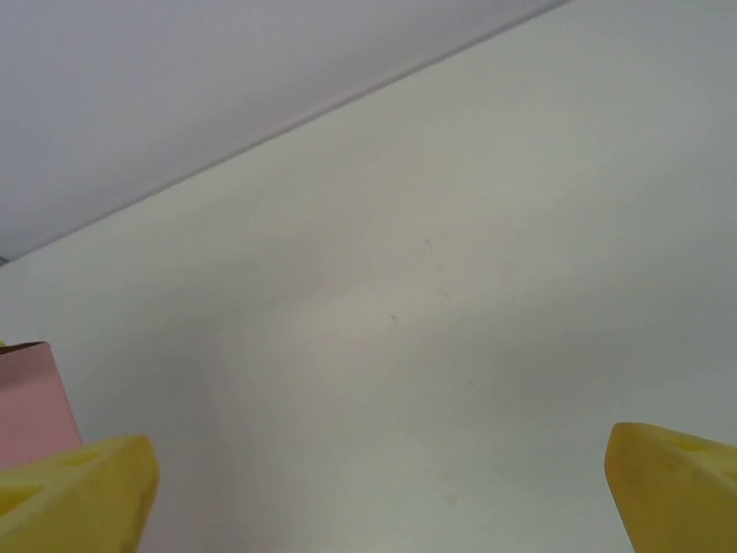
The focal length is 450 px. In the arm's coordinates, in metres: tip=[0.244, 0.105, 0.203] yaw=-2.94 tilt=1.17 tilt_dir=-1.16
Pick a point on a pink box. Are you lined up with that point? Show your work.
Pink box: at (37, 419)
Going straight down, the gripper lands at: (539, 550)
Offset right in the picture ≈ -0.182 m
Offset up in the picture ≈ 0.042 m
Picture right, in the arm's axes = (cos(yaw), sin(yaw)) = (cos(-2.94), sin(-2.94)) = (-0.980, -0.200)
Picture up, in the arm's axes = (-sin(yaw), cos(yaw)) = (0.200, -0.980)
Move = offset right × picture right + offset up × picture up = -0.182 × (-0.980, -0.200) + 0.042 × (0.200, -0.980) = (0.187, -0.005) m
New position = tip + move = (0.244, 0.105) + (0.187, -0.005) = (0.431, 0.100) m
Distance to move = √(0.187² + (-0.005)²) = 0.187 m
Lined up (within 0.02 m)? 0.187 ≥ 0.02, so no
